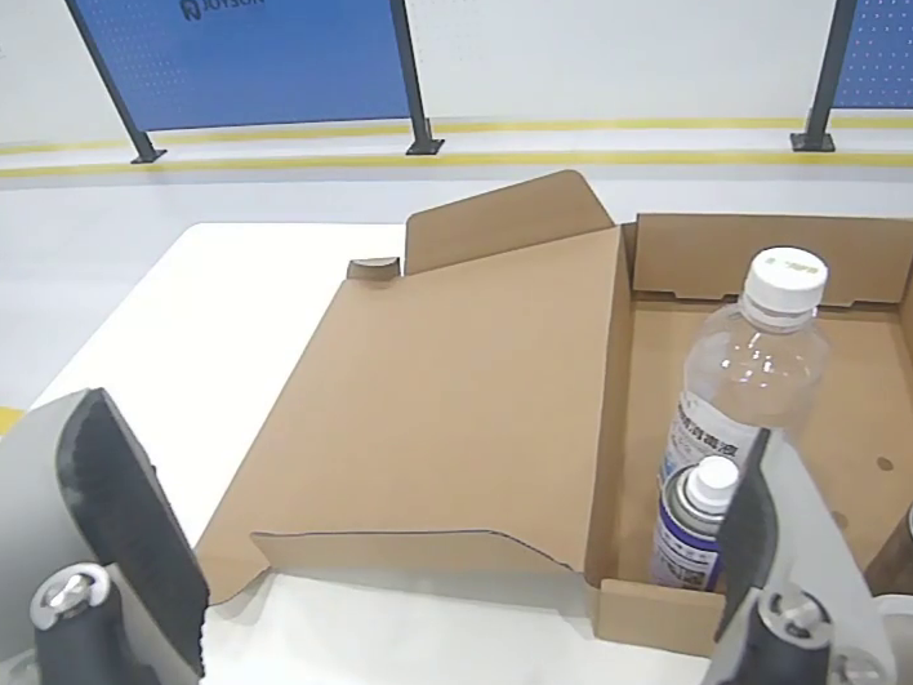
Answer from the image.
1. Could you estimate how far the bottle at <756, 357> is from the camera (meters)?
0.272 meters.
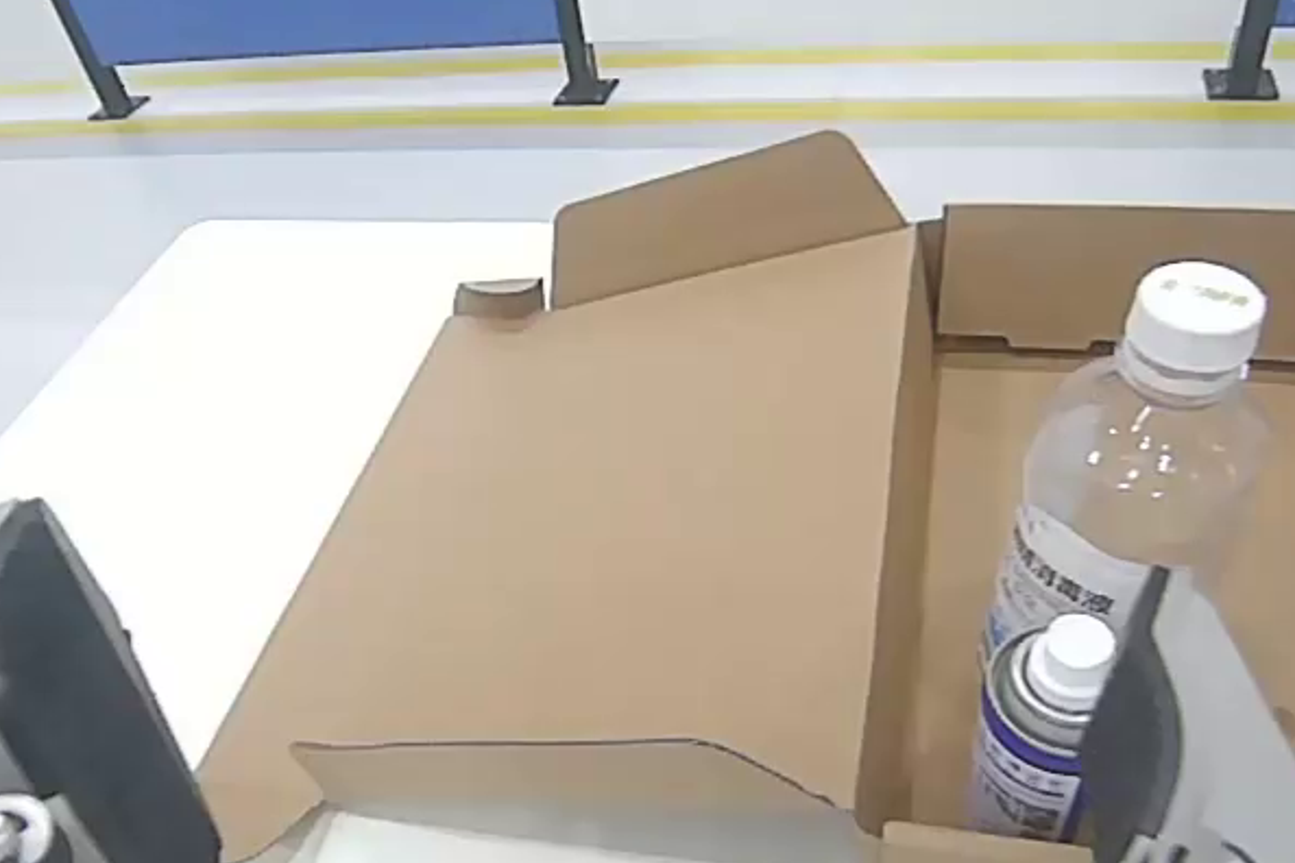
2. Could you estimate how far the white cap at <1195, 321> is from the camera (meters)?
0.250 meters.
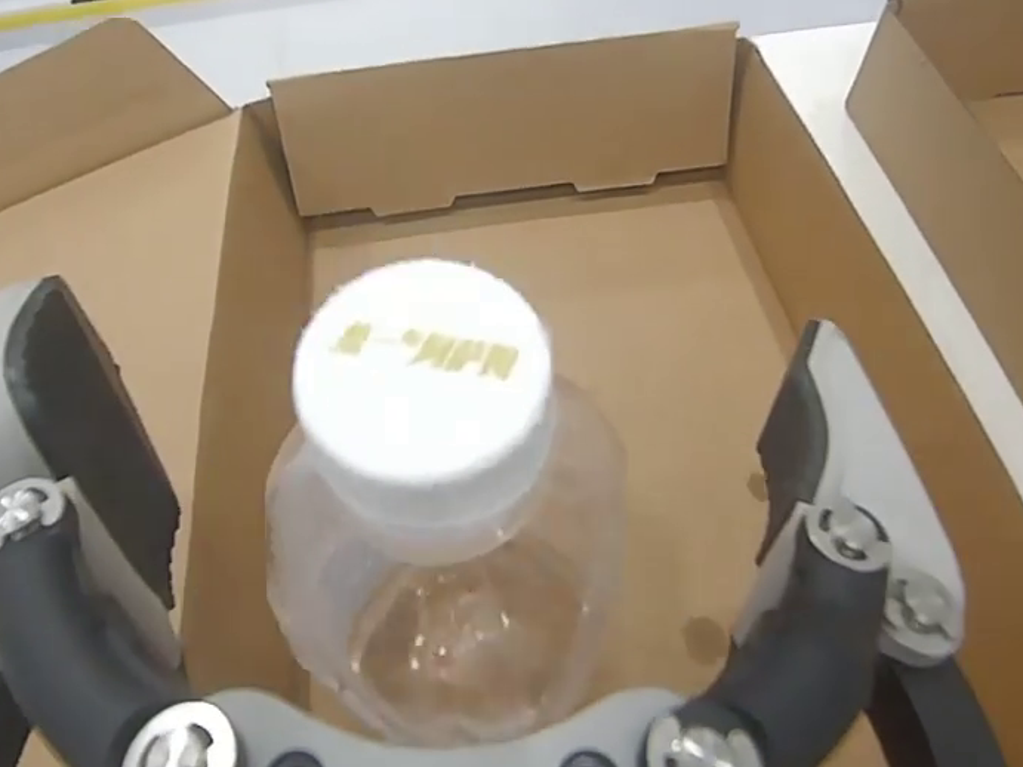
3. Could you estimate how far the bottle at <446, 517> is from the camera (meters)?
0.078 meters.
